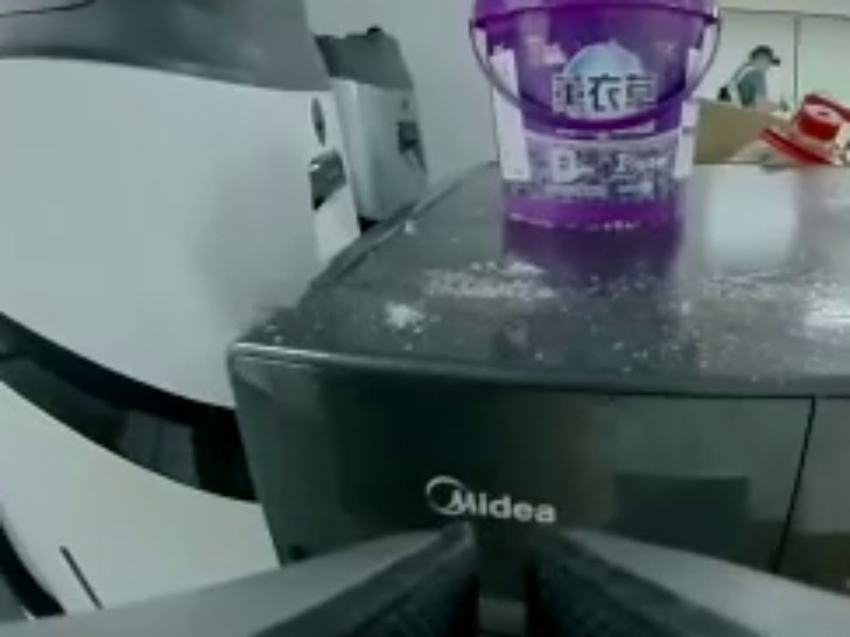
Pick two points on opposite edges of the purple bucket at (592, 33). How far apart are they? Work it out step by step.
Physical size ≈ 13.2 cm
Opposite edges: (491, 82), (697, 82)
Size in the image = 697 − 491 = 206 px
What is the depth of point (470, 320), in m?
0.203
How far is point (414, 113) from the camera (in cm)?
131.1
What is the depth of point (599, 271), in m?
0.254
